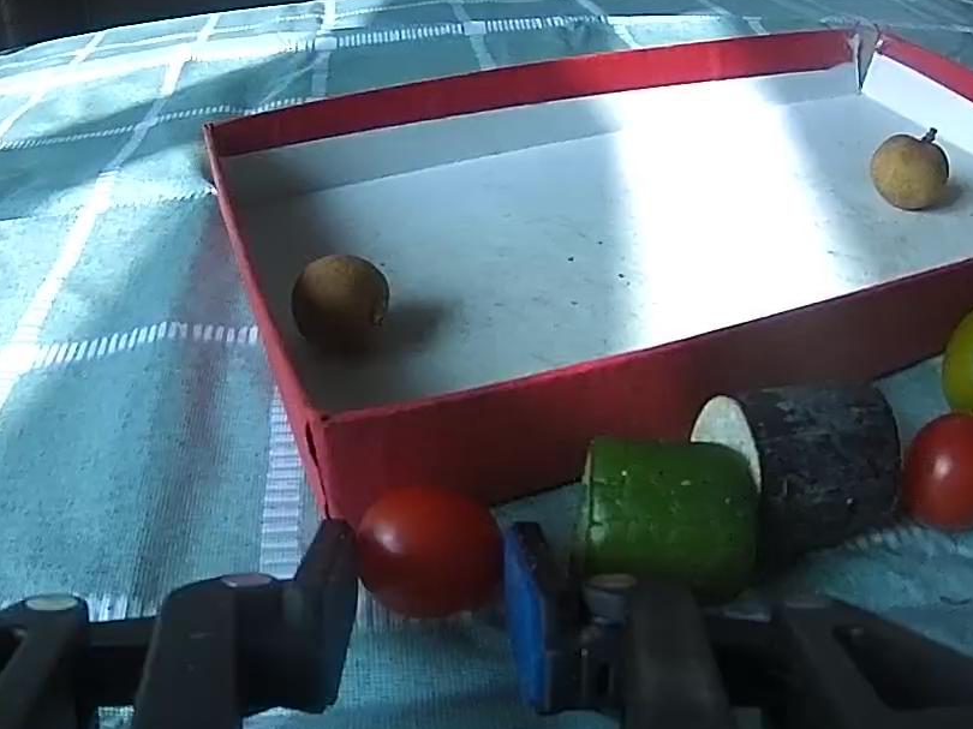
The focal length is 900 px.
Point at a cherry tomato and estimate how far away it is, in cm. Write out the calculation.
Pixel: (430, 547)
Edge pixels: (430, 488), (430, 617)
Size in the image = 617 - 488 = 129 px
Physical size ≈ 2.3 cm
Distance = focal length * physical size / size in the image = 900 * 2.3 / 129 = 16.0 cm
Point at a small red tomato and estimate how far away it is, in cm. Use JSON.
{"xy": [956, 476], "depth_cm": 16.3}
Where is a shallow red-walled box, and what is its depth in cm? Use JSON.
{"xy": [603, 243], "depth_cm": 28.8}
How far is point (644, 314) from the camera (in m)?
0.252
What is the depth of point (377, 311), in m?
0.236
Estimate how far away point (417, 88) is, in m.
0.339
